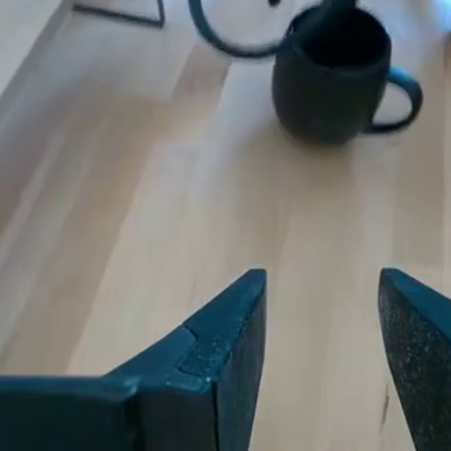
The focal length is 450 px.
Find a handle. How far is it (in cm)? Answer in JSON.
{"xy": [406, 79], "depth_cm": 43.6}
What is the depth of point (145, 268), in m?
0.373
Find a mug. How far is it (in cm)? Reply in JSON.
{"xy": [333, 71], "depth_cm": 35.5}
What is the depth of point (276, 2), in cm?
40.1
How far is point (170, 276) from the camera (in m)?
0.371
